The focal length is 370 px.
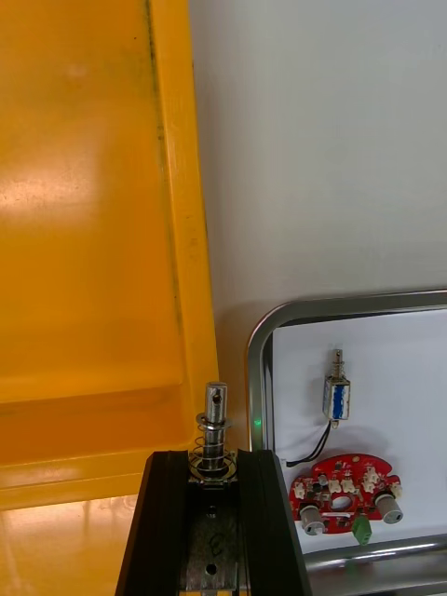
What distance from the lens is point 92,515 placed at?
28.5 cm

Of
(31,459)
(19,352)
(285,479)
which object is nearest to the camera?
(31,459)

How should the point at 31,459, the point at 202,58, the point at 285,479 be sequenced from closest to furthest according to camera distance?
the point at 31,459
the point at 202,58
the point at 285,479

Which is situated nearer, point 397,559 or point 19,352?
point 19,352

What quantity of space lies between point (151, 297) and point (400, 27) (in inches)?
9.57

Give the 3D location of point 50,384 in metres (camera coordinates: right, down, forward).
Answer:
(-0.118, 0.069, 0.262)

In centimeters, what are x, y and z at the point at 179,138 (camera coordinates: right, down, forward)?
(-1.7, -7.2, 17.5)

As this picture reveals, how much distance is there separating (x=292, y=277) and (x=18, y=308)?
19.2 centimetres

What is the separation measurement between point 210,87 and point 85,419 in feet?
0.758

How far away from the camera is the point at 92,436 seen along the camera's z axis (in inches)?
8.76

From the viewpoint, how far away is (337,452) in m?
0.294

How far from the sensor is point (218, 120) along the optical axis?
23.8 cm

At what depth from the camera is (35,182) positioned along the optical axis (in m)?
0.234

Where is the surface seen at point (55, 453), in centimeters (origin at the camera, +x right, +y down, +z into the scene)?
(-9.1, 9.5, 20.8)

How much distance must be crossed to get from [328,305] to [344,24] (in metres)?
0.182

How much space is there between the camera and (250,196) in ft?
0.817

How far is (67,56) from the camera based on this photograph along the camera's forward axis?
0.724 feet

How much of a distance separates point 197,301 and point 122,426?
0.333 ft

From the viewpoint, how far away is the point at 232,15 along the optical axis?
0.741 ft

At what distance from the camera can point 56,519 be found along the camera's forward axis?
0.929 ft

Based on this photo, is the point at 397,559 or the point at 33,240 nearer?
the point at 33,240

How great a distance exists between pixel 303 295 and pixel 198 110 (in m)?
0.145

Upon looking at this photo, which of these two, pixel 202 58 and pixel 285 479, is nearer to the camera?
pixel 202 58
